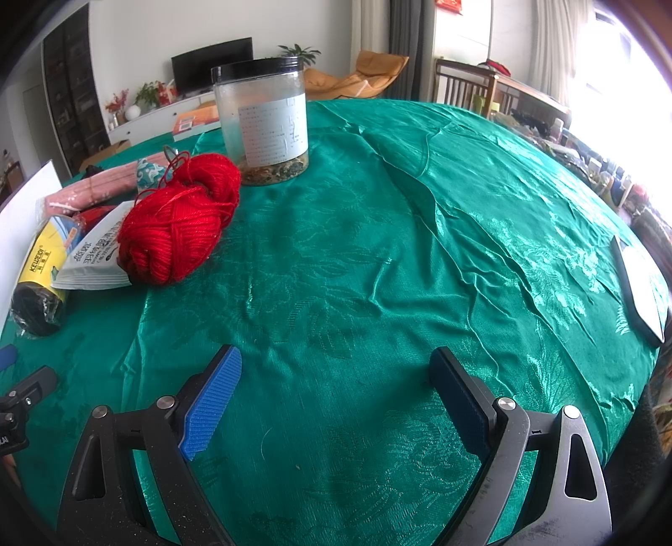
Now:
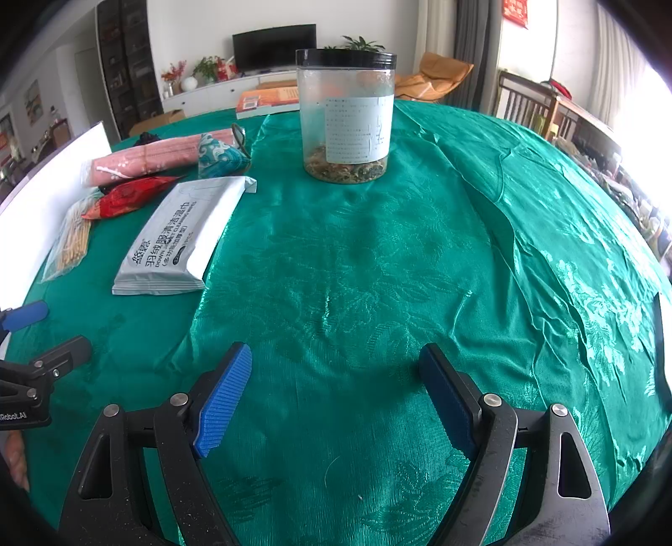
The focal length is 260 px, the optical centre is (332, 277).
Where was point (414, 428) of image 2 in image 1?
[342, 393]
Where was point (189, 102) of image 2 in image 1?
[134, 131]
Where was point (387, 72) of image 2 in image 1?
[295, 74]
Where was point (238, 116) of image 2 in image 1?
[175, 138]
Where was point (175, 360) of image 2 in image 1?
[127, 362]
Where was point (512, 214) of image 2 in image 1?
[436, 185]
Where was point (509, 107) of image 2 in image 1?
[448, 92]
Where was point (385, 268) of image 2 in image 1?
[303, 251]
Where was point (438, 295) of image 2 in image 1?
[355, 266]
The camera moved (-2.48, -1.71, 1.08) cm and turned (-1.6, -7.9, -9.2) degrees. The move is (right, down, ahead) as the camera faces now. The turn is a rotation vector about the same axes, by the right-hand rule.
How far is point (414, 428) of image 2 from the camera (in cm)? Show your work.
Match in image 1: (342, 393)
Lens distortion: too large to triangulate
Depth by eye ≈ 9.6 cm
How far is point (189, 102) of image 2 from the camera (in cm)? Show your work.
Match in image 1: (134, 131)
Lens distortion: too large to triangulate
Depth by eye ≈ 204.2 cm
